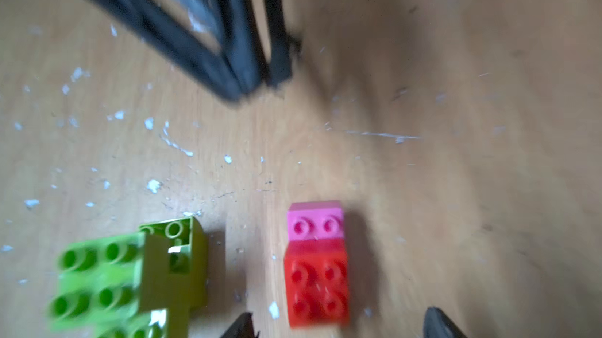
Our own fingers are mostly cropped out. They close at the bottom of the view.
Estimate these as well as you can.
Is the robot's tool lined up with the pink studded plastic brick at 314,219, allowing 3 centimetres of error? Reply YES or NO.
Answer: YES
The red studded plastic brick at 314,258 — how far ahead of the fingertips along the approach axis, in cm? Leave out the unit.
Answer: 3.5
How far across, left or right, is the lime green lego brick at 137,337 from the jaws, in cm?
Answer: 8.4 left
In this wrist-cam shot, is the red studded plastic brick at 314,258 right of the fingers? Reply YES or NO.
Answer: NO
